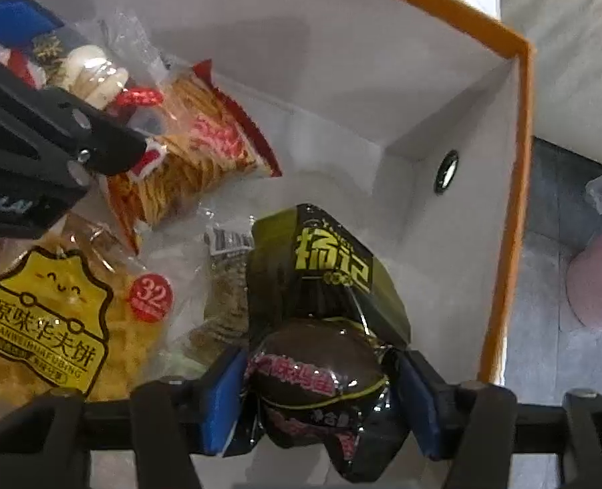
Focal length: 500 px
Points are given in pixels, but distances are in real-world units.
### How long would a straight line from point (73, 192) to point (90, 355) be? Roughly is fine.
Around 10 cm.

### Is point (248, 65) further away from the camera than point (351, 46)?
yes

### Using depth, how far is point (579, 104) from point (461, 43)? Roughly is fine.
It's about 52 cm.

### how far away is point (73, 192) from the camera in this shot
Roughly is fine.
The depth is 10 cm.

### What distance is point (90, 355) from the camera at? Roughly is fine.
Roughly 18 cm.

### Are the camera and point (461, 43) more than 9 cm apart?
yes

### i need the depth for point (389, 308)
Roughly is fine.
The camera is 14 cm from point (389, 308).

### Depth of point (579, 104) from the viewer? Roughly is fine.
59 cm.

